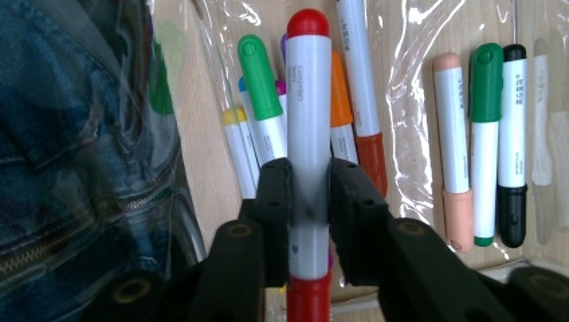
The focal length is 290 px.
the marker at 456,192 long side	14 cm
